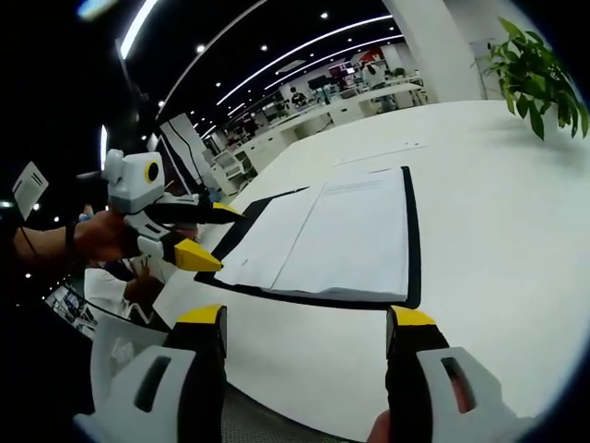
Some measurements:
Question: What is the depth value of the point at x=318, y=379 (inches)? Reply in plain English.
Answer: Relative to the camera, the point at x=318, y=379 sits at a depth of 6.0 inches.

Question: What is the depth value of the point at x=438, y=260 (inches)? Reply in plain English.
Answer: Relative to the camera, the point at x=438, y=260 sits at a depth of 7.5 inches.

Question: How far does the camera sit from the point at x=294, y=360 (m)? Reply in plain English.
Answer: Looking through the camera, the point at x=294, y=360 is about 0.183 metres away.

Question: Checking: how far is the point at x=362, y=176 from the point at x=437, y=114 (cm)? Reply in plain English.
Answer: As the crow flies, the point at x=362, y=176 to the point at x=437, y=114 is 56.3 centimetres.

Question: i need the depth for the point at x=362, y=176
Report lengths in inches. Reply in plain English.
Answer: The range from the camera to the point at x=362, y=176 is 16.1 inches.

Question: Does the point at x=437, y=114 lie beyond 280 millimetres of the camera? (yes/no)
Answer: yes

